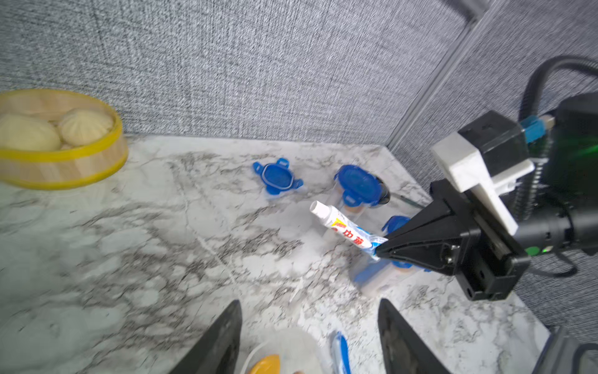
**Question:** hmm, the blue lid at x=362, y=187... left of my hand or right?
**Answer:** Easy: right.

**Question:** Does the TCP fall short of the toothpaste tube at x=333, y=218 after 4 cm along its heading? (Y/N)
**Answer:** Y

**Question:** For alignment with the toothpaste tube at x=333, y=218, is a rightward move of the end effector required? (Y/N)
**Answer:** Y

**Question:** By how much should the gripper move forward to bring its tips level with the blue lid at x=362, y=187? A rough figure will do.
**Answer:** Estimated 26 cm.

